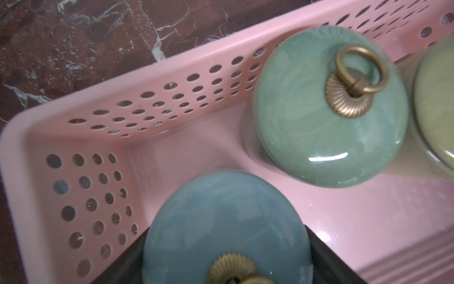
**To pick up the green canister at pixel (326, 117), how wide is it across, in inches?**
About 3.1 inches.

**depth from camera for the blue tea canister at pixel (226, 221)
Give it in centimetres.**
Approximately 6.8 centimetres.

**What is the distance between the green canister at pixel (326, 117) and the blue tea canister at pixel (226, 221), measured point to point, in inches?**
~2.4 inches

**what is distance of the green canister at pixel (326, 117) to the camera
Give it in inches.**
Around 2.8 inches.

